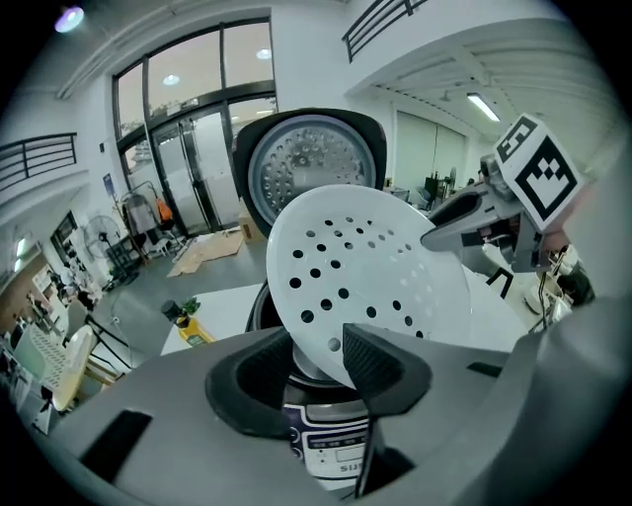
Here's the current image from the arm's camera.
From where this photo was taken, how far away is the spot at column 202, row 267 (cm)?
Measured from the camera, the spot at column 202, row 267 is 193.8cm away.

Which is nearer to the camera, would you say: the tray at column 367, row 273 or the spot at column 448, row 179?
The nearer to the camera, of the tray at column 367, row 273 and the spot at column 448, row 179, is the tray at column 367, row 273.

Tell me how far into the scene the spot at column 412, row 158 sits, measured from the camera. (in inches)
The z-distance from the camera to the spot at column 412, row 158 is 115.6in.

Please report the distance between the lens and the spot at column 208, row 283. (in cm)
The spot at column 208, row 283 has a depth from the camera of 166.8cm.

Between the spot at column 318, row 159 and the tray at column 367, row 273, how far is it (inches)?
The distance from the tray at column 367, row 273 to the spot at column 318, row 159 is 8.1in.

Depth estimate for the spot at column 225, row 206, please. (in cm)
Looking through the camera, the spot at column 225, row 206 is about 270.6cm away.

